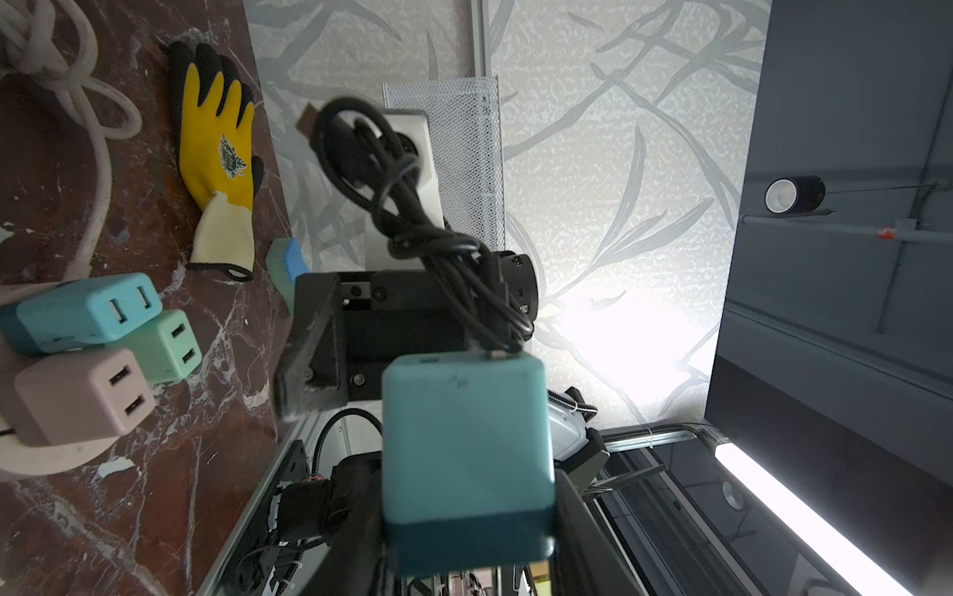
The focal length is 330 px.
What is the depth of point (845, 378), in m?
1.82
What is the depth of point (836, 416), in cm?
187.7
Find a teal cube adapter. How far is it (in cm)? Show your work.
Location: (468, 493)
Edges: (382, 466), (552, 457)
Size in pixels = √((552 - 382)² + (466 - 457)²) = 170 px
Physical size ≈ 3.8 cm
Distance = focal length × physical size / size in pixels = 330 × 3.8 / 170 = 7.4 cm
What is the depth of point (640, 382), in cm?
84.2
